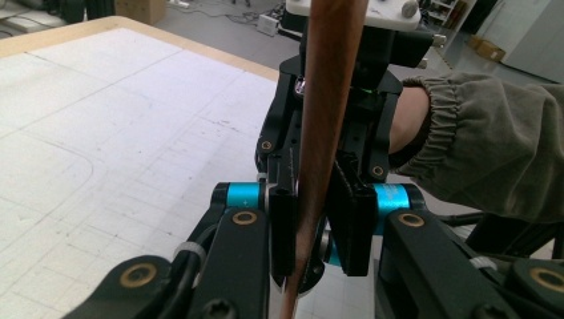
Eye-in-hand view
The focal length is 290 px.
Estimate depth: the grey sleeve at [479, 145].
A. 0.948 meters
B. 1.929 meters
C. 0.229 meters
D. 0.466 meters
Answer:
C. 0.229 meters
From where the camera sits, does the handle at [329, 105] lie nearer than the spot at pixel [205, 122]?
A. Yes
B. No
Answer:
A. Yes
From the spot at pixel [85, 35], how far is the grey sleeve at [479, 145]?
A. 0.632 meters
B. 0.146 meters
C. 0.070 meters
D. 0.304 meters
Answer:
A. 0.632 meters
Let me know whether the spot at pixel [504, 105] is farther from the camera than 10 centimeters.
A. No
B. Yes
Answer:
B. Yes
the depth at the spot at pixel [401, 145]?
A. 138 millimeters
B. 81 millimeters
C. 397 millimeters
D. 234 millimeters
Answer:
D. 234 millimeters
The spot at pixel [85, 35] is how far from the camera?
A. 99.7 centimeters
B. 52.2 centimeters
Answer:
B. 52.2 centimeters
